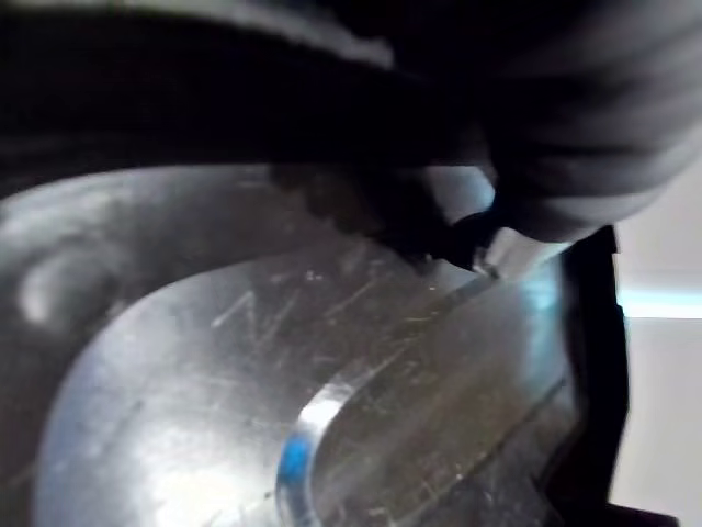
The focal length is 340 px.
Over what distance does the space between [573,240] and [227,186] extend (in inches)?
3.17

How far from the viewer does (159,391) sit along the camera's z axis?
0.07m

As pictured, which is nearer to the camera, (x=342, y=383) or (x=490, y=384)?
(x=342, y=383)

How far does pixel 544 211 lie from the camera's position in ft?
0.24

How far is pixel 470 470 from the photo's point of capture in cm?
14.4

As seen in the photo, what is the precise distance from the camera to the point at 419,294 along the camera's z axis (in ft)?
0.38

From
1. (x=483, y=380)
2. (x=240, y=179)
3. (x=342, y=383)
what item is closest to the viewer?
(x=240, y=179)

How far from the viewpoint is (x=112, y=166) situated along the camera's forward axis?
6.1 centimetres

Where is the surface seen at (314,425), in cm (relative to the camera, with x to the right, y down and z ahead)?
(-1.2, 3.7, 9.1)

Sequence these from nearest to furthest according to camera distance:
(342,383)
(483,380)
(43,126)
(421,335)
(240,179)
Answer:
(43,126) < (240,179) < (342,383) < (421,335) < (483,380)

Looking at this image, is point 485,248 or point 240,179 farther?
point 485,248

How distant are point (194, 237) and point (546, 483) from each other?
20.6 cm

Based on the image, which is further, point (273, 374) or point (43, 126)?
point (273, 374)

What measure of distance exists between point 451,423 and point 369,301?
6.8 cm

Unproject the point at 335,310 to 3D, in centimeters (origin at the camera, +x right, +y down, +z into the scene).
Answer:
(-0.7, 0.7, 9.5)

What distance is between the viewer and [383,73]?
0.290ft

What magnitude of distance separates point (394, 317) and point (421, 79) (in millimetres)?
69

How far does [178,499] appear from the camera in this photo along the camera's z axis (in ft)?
0.24

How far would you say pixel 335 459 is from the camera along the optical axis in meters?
0.10

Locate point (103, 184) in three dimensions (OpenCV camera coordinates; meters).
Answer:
(-0.045, -0.017, 0.061)

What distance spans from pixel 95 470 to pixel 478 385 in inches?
5.06

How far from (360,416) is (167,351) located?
0.188 feet

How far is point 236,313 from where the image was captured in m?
0.08
